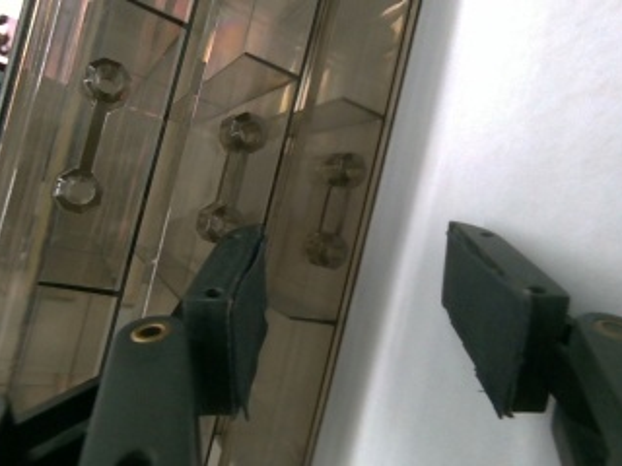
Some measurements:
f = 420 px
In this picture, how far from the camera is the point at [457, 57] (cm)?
12.6
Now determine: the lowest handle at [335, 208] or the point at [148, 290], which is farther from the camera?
lowest handle at [335, 208]
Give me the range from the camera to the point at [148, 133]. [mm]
106
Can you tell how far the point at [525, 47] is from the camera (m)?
0.107
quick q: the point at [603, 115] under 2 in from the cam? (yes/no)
no
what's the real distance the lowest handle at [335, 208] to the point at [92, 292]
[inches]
2.9
